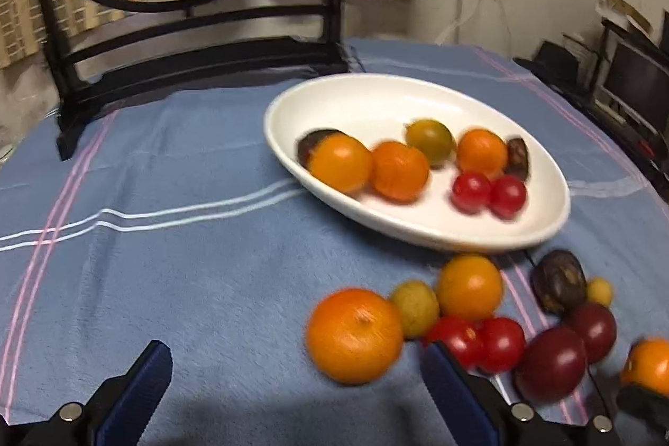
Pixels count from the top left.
| the large orange camera distance | 5.0in |
| width (the large orange) | 1.7in |
